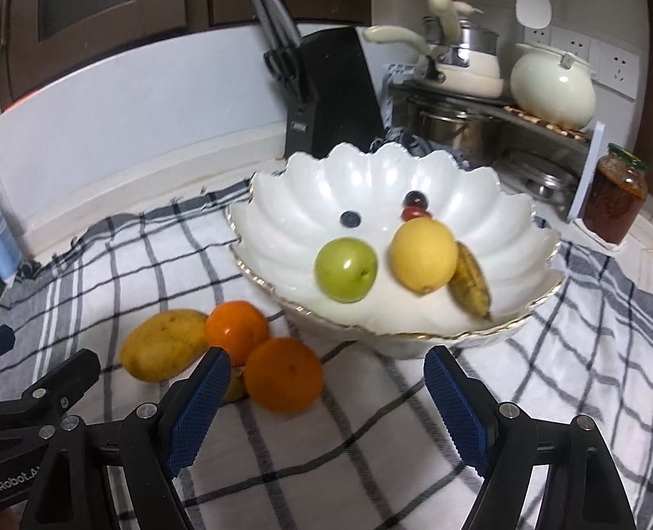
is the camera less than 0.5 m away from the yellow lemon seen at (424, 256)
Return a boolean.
True
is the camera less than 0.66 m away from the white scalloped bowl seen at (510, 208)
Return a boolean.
True
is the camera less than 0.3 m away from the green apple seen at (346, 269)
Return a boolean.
True
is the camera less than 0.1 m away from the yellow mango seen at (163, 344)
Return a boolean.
False
